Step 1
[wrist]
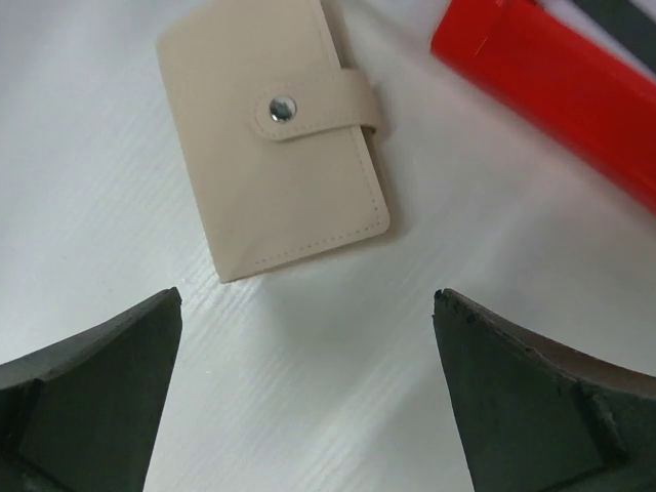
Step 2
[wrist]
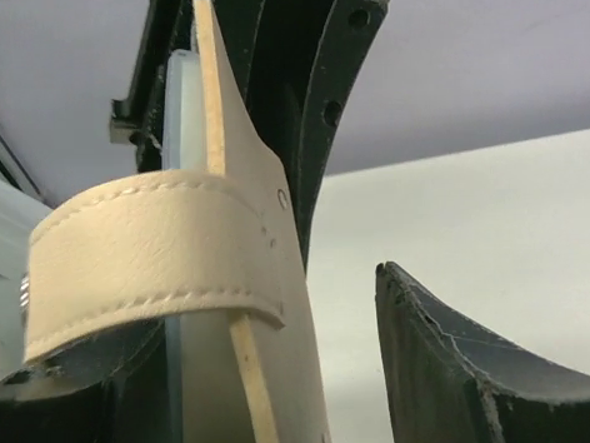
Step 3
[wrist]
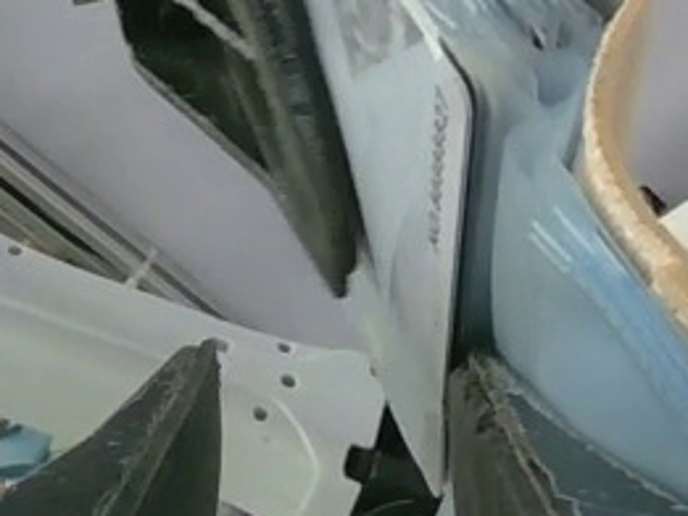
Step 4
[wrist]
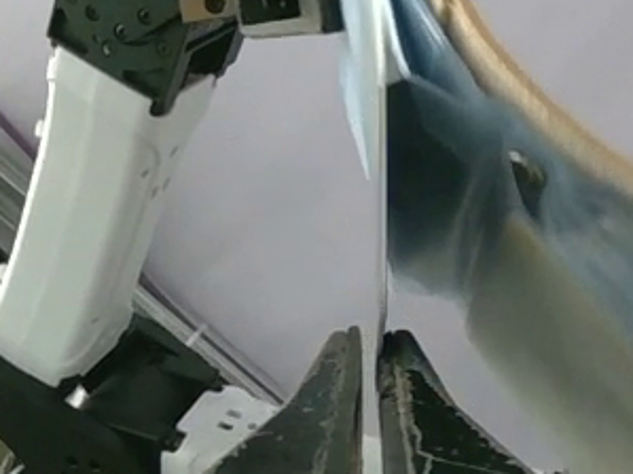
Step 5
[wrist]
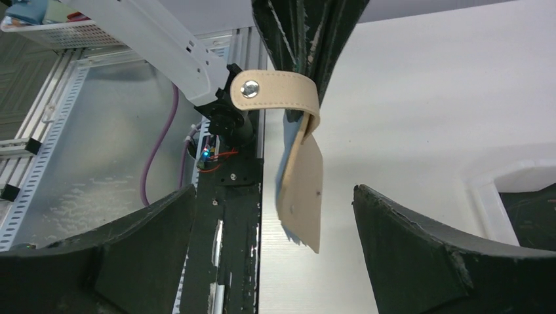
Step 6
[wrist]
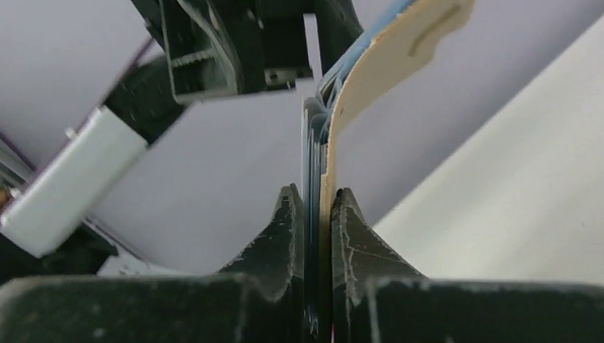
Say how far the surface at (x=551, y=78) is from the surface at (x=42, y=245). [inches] 28.3 inches
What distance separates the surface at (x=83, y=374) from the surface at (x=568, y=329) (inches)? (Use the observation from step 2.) Close to 21.0 inches.
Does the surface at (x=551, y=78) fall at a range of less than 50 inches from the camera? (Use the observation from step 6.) Yes
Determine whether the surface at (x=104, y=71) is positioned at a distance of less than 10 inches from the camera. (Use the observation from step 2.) No
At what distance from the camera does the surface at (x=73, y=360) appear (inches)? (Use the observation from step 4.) It's roughly 18.3 inches from the lens.
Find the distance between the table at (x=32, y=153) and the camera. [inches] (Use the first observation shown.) Maybe 8.3 inches.
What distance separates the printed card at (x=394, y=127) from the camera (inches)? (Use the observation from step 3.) It's about 5.2 inches away.
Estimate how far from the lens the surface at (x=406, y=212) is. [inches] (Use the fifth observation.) Close to 4.0 inches.
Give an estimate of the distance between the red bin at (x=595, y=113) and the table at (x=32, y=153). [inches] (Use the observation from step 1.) approx 9.4 inches
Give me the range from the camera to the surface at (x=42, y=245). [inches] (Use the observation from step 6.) That's 17.3 inches.
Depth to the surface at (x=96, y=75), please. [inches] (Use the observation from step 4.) Around 15.0 inches.
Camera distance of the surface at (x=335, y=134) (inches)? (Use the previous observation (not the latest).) It's about 19.8 inches away.
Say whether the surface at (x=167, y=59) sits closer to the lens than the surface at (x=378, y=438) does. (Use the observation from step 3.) Yes
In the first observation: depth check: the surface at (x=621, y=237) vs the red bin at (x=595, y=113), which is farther The surface at (x=621, y=237) is deeper.
